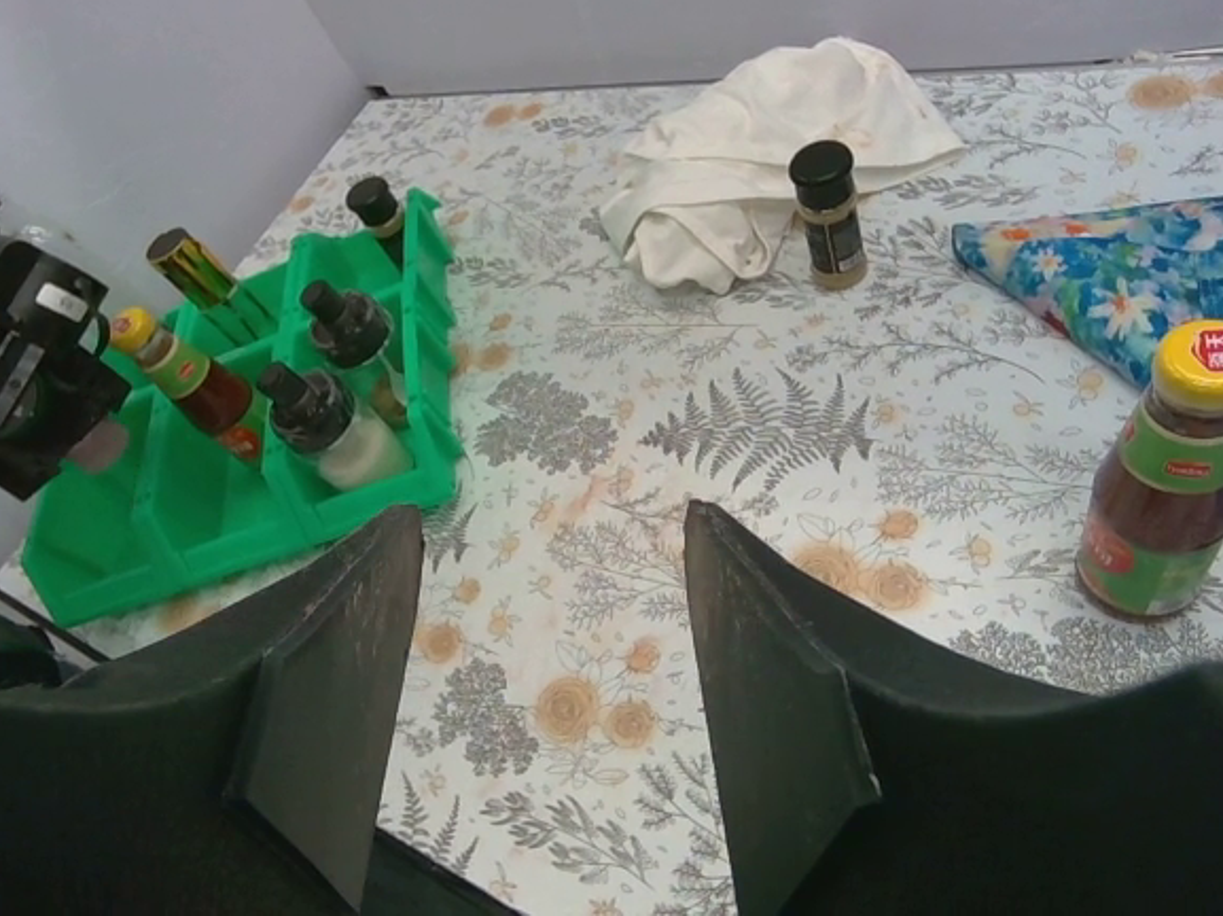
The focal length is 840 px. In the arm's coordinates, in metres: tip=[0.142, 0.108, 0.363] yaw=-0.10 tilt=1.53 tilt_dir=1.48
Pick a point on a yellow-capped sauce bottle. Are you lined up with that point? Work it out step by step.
Yellow-capped sauce bottle: at (1162, 501)
Spot straight below the gripper: (826, 862)
Error right in the picture ≈ 0.170 m
Error up in the picture ≈ 0.101 m
Picture right, in the arm's axes = (cos(yaw), sin(yaw)) = (cos(-0.10), sin(-0.10)) = (0.995, -0.100)
Picture up, in the arm's axes = (-sin(yaw), cos(yaw)) = (0.100, 0.995)
Move = error right × picture right + error up × picture up = 0.170 × (0.995, -0.100) + 0.101 × (0.100, 0.995) = (0.179, 0.083) m
New position = tip + move = (0.142, 0.108) + (0.179, 0.083) = (0.321, 0.191) m
Distance to move = √(0.179² + 0.083²) = 0.197 m
Lined up (within 0.02 m)? 0.197 ≥ 0.02, so no
